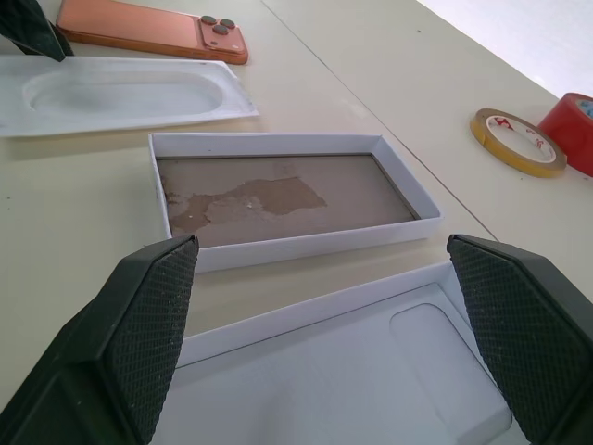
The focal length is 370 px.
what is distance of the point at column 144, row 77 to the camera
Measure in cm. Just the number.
30.8

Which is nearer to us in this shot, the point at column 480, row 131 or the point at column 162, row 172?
point at column 162, row 172

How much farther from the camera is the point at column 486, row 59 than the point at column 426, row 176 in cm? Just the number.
29.1

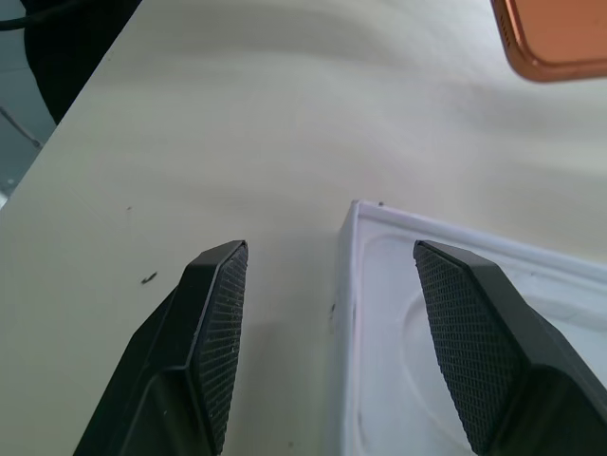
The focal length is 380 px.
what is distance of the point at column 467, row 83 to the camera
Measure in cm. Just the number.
25.1

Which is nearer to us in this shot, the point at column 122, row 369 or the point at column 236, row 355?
point at column 122, row 369

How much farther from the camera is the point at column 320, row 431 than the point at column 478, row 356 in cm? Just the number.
3.3

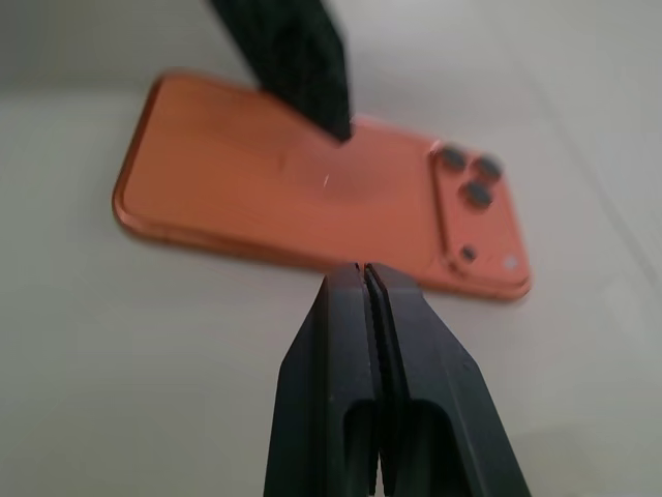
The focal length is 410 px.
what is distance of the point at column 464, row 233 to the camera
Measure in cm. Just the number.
17.3

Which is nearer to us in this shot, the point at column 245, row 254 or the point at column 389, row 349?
point at column 389, row 349

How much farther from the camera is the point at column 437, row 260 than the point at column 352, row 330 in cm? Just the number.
9.6

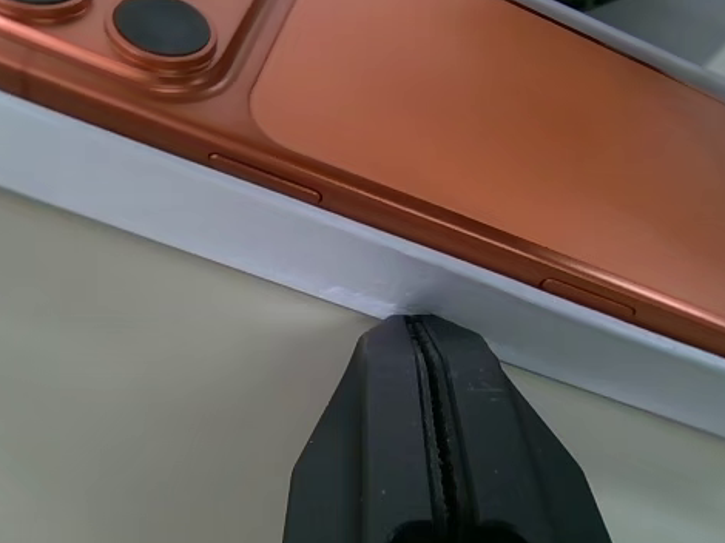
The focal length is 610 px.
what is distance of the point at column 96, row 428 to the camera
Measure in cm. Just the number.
8.3

